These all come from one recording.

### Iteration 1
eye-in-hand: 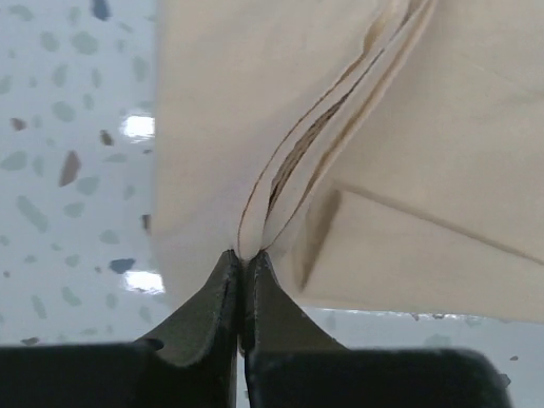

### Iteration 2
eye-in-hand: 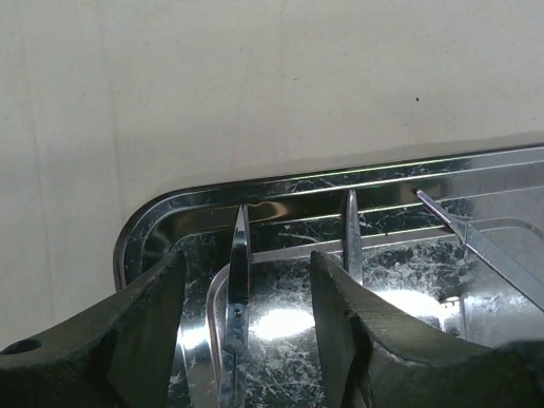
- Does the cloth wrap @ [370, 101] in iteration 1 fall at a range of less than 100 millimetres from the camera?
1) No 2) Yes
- 1
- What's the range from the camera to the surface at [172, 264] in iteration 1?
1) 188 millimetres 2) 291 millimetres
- 2
